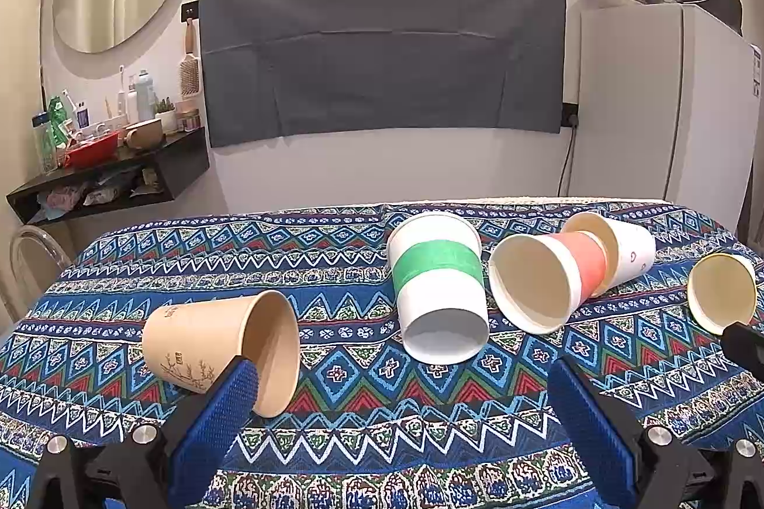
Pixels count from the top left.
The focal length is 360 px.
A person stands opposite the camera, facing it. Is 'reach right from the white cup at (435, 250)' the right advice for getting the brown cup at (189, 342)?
yes
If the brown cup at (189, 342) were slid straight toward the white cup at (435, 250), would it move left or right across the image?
right
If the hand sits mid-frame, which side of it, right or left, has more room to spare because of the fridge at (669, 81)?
left
